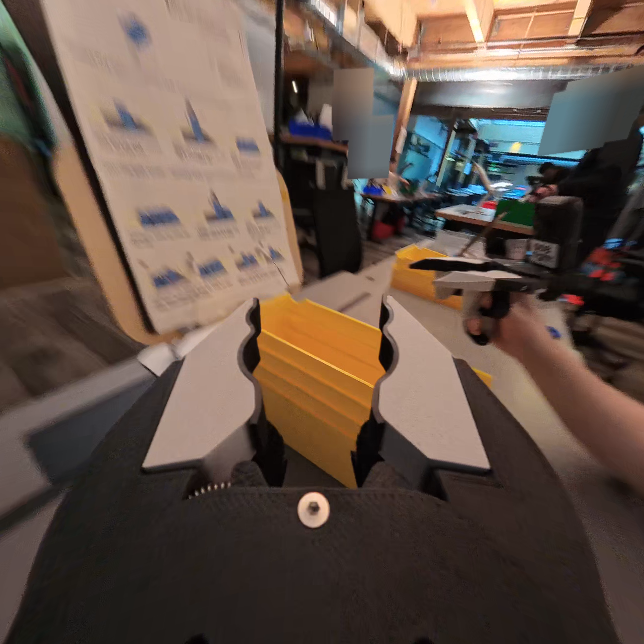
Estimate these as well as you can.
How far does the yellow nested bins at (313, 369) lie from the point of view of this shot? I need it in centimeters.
28.4 cm
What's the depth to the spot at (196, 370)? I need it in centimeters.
8.7 cm
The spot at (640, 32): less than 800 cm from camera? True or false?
True
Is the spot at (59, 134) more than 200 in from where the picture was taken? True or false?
False
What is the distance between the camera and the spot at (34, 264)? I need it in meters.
1.954 m
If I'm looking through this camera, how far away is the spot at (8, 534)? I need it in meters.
0.266 m
